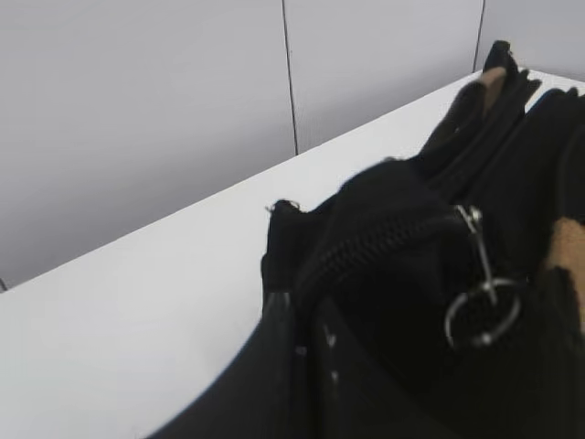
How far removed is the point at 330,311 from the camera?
10.4 centimetres

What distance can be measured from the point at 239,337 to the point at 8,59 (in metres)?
0.333

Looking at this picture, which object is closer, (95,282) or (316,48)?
(95,282)

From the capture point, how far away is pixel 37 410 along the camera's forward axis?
1.030 ft

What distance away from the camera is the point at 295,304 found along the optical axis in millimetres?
109

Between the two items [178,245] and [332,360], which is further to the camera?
[178,245]

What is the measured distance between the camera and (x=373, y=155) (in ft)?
1.842

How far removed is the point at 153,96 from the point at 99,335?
0.280 metres

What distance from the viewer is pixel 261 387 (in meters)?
0.075

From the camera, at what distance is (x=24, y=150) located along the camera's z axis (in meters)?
0.456

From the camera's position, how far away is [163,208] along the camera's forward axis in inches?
23.30

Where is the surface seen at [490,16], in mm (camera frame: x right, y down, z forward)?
(362, -352, 841)

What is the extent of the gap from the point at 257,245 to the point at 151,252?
0.105 m

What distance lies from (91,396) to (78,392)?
12 millimetres

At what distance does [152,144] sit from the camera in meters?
0.544

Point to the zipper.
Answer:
[472,222]

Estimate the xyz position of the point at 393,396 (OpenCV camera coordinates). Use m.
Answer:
(0.016, 0.031, 0.074)

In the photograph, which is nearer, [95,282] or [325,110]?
[95,282]
